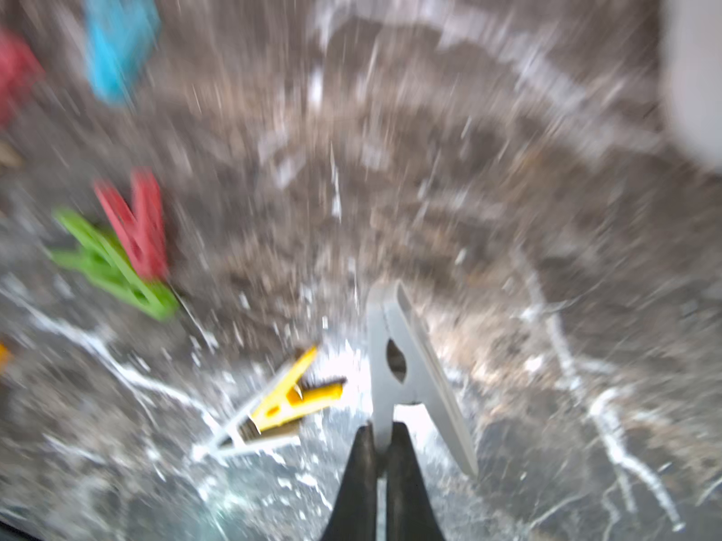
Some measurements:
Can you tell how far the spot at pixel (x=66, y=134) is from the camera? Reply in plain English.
202 millimeters or so.
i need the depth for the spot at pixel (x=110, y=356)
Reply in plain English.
About 216 millimeters from the camera.
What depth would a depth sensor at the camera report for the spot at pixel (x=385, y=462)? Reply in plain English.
Approximately 78 millimeters.
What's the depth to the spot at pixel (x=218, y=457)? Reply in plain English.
It's about 210 millimeters away.
